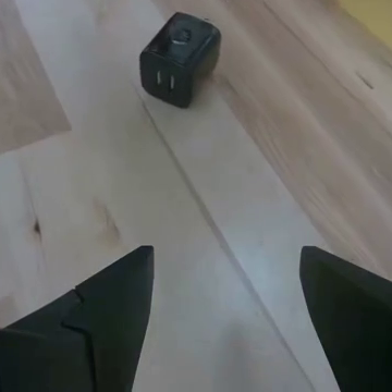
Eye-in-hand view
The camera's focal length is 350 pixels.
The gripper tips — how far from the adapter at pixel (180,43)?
Roughly 0.127m.
